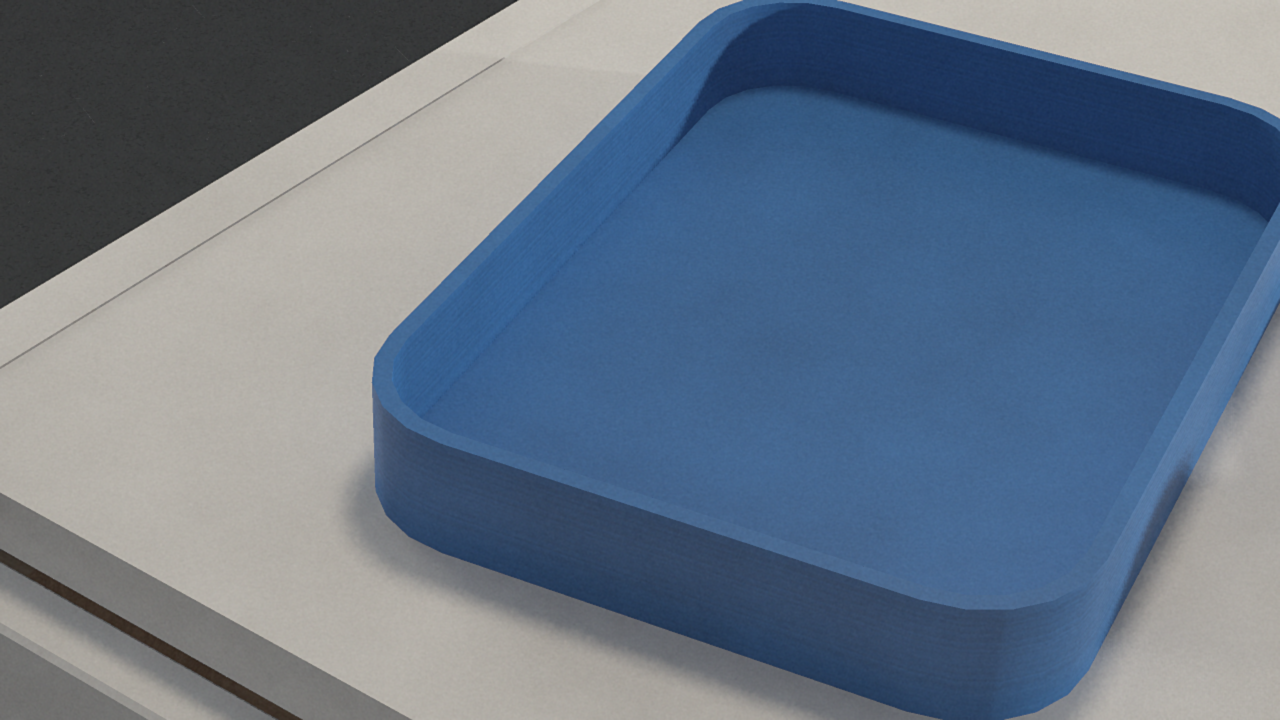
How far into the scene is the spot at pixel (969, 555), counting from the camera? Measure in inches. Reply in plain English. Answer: The range from the camera to the spot at pixel (969, 555) is 16.5 inches.
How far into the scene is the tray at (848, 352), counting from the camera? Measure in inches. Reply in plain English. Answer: The range from the camera to the tray at (848, 352) is 18.2 inches.
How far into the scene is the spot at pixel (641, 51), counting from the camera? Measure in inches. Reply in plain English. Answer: The range from the camera to the spot at pixel (641, 51) is 21.7 inches.
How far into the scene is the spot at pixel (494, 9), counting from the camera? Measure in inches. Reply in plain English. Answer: The range from the camera to the spot at pixel (494, 9) is 118.4 inches.
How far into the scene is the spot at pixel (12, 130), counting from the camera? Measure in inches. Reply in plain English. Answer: The range from the camera to the spot at pixel (12, 130) is 108.9 inches.
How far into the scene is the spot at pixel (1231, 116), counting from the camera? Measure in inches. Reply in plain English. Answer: The range from the camera to the spot at pixel (1231, 116) is 19.6 inches.
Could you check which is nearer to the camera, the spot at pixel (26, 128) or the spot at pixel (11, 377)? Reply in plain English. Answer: Of the spot at pixel (26, 128) and the spot at pixel (11, 377), nearest the camera position is the spot at pixel (11, 377).
